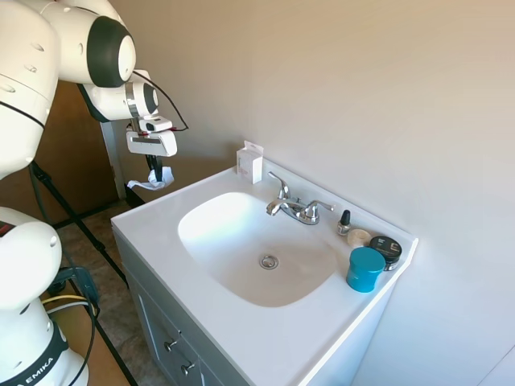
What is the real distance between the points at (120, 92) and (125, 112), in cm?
5.4
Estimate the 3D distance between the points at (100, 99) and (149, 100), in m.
0.120
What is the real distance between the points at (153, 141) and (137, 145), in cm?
8.2
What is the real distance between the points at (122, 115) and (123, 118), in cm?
1.7
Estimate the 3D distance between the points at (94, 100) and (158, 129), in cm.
18.8
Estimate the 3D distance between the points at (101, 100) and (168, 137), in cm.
20.5
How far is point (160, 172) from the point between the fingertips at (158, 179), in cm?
2.9
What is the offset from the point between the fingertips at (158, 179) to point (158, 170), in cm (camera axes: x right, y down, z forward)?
0.9, -3.1, -2.0
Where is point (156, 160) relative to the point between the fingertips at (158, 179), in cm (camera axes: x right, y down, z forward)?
0.8, -6.1, -4.3
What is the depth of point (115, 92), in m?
0.824
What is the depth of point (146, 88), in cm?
84.4
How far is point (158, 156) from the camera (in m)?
1.011
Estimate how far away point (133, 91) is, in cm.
83.0
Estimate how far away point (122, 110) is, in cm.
83.8
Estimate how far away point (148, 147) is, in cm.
99.3
